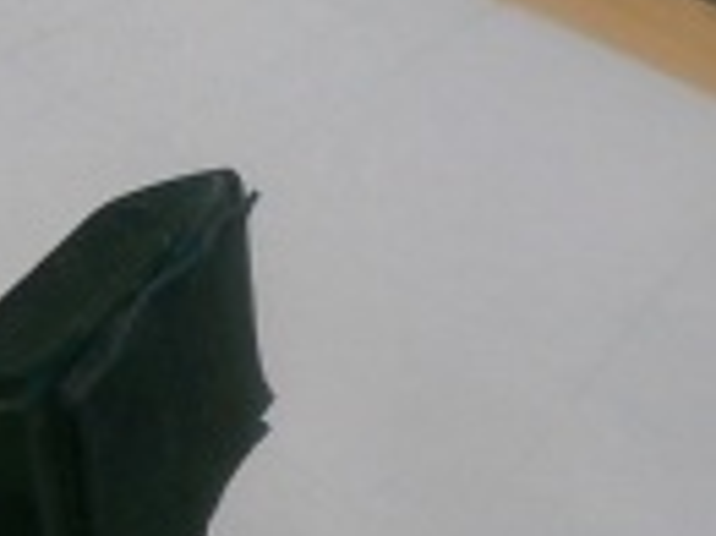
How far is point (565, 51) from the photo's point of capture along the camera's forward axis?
16.59 inches

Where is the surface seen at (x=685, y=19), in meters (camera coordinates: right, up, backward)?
(0.138, 0.105, -0.481)

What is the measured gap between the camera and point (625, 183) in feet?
1.204

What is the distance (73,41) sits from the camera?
39.8 cm

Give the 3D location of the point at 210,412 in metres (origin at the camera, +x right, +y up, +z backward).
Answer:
(-0.010, -0.011, -0.092)

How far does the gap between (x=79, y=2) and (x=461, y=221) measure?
0.159m

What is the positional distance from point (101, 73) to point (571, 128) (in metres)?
0.149

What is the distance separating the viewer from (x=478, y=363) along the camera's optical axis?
30.8 cm

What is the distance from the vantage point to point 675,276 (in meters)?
0.337

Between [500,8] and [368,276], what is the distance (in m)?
0.155

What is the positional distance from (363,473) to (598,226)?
11.6 cm

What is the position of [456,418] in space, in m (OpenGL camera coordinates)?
(0.025, -0.037, -0.294)

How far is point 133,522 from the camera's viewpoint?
0.260ft

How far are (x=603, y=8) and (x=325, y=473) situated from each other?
0.275 meters

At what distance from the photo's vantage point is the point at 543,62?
0.414m

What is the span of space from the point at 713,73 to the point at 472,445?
0.231 meters

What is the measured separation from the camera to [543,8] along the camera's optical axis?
475 mm

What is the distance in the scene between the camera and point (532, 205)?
1.169ft
